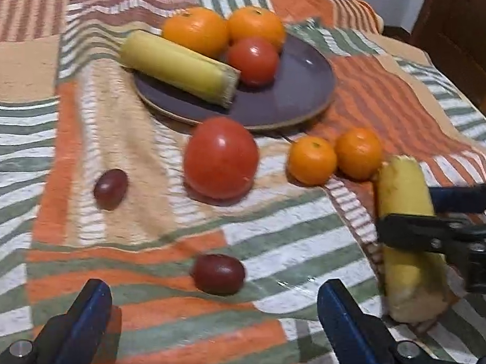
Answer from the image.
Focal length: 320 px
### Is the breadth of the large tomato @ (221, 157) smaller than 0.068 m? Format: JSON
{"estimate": true}

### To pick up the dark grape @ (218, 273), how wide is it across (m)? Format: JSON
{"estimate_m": 0.028}

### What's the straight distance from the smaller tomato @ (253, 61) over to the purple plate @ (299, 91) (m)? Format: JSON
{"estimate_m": 0.052}

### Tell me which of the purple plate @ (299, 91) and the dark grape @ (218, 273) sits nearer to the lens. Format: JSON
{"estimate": "dark grape"}

